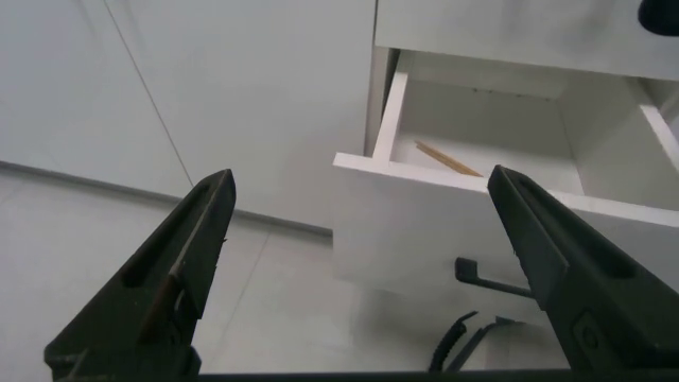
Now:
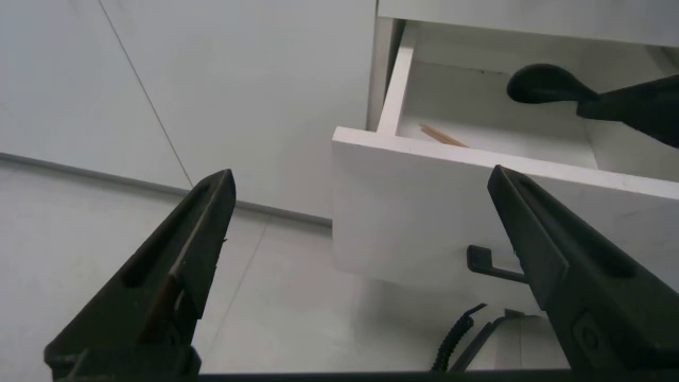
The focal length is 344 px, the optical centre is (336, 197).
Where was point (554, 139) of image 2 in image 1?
[541, 156]
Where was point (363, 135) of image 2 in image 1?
[361, 160]
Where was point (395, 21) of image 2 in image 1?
[391, 50]
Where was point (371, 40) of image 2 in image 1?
[369, 67]
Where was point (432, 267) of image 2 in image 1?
[424, 278]
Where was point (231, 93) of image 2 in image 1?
[238, 112]
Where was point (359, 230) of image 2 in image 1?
[357, 243]
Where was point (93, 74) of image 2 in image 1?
[107, 92]
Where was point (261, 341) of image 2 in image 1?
[263, 346]
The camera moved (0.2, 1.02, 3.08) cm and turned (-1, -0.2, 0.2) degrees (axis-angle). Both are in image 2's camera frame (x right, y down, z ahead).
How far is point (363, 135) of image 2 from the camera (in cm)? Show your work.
Match in image 1: (361, 160)
Lens distortion: small
Without the rotation = (361, 160) rotated by (1, 0.2, -0.2) degrees = (362, 154)
Shift in y = 154 - 135 = 19 px
Pixels from centre = 154 - 197 = -43 px
Depth = (focal length · move down - pixels from centre · move ahead) / shift = (344 · 1.02 - (-43) · 3.08) / 19 = (350.88 - (-132.44)) / 19 = 483.32 / 19 = 25.4 cm
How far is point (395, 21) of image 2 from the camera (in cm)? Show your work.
Match in image 1: (391, 50)
Lens distortion: small
Without the rotation = (391, 50) rotated by (1, 0.2, -0.2) degrees = (392, 43)
Shift in y = 43 - 21 = 22 px
Pixels from centre = 43 - 197 = -154 px
Depth = (focal length · move down - pixels from centre · move ahead) / shift = (344 · 1.02 - (-154) · 3.08) / 22 = (350.88 - (-474.32)) / 22 = 825.2 / 22 = 37.5 cm
